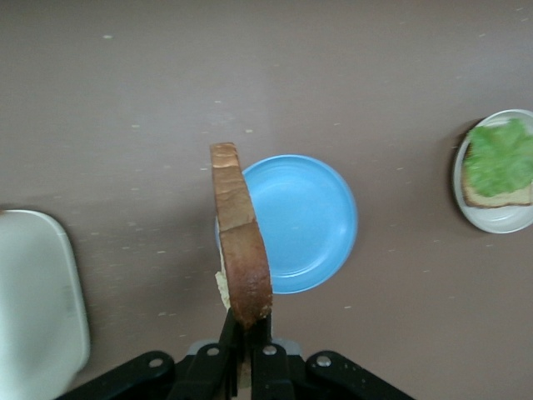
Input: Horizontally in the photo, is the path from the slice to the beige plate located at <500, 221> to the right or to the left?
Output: right
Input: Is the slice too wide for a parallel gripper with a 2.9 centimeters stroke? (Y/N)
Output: N
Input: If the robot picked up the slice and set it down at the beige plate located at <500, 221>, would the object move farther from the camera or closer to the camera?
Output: farther
